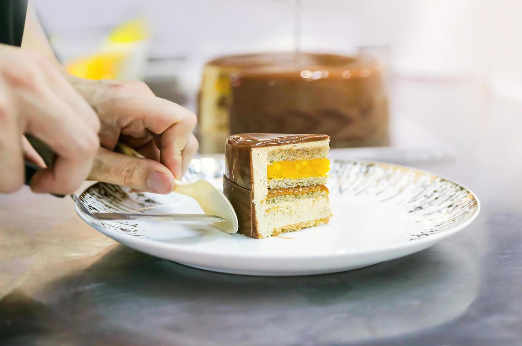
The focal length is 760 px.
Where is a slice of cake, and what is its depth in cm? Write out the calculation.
Pixel: (277, 182)
Endpoints: (225, 169), (328, 193)
Size in pixels = √((328 − 225)² + (193 − 169)²) = 106 px
True size ≈ 7.1 cm
Distance = focal length × true size ÷ size in pixels = 760 × 7.1 ÷ 106 = 50.9 cm
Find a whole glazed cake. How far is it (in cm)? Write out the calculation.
Pixel: (293, 97)
Endpoints: (199, 96), (385, 99)
Size in pixels = √((385 − 199)² + (99 − 96)²) = 186 px
True size ≈ 18.5 cm
Distance = focal length × true size ÷ size in pixels = 760 × 18.5 ÷ 186 = 75.6 cm
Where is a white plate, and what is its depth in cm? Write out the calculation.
Pixel: (333, 245)
Endpoints: (89, 224), (477, 211)
Size in pixels = √((477 − 89)² + (224 − 211)²) = 388 px
True size ≈ 25.2 cm
Distance = focal length × true size ÷ size in pixels = 760 × 25.2 ÷ 388 = 49.4 cm
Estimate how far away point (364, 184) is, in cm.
58.9
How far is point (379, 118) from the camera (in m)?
0.798
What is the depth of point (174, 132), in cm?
49.4
